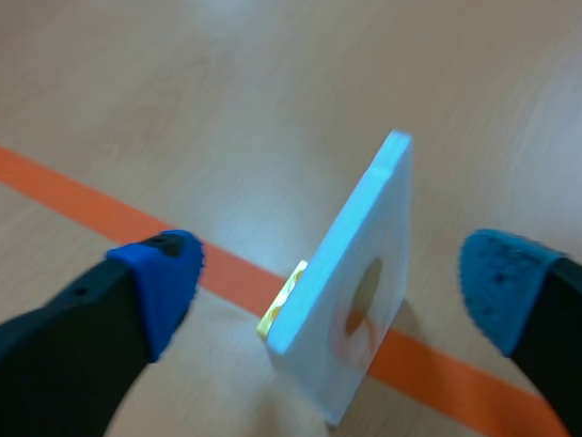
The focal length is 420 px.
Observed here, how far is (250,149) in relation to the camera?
0.221 metres

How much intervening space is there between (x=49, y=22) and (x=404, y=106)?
29.0cm

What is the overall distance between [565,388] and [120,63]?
11.82 inches

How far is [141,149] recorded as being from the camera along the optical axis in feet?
0.766

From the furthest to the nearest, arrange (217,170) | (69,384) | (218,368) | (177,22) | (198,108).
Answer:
(177,22) > (198,108) > (217,170) > (218,368) > (69,384)

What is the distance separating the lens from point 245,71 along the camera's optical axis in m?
0.260

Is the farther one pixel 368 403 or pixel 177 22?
pixel 177 22

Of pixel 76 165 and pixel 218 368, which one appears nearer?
pixel 218 368

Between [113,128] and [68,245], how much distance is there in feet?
0.261

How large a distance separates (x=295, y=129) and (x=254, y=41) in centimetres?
9.2

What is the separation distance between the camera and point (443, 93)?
223mm

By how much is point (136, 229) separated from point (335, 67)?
14.6 centimetres

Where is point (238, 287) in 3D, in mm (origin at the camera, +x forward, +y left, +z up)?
(175, 22, -29)

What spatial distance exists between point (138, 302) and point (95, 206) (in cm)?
13.9

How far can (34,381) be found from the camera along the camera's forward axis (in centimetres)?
6.8

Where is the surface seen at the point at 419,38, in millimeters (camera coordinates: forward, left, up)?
(254, -78, 109)

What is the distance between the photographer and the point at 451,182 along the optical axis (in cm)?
19.0

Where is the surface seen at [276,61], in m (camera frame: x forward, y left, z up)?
(0.262, 0.009, 0.097)

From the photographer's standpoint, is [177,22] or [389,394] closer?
[389,394]

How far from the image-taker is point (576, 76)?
0.217m

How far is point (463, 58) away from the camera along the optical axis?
0.780 feet

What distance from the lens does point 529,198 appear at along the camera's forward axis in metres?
0.179

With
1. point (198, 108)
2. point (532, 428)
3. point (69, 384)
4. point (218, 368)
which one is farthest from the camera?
point (198, 108)
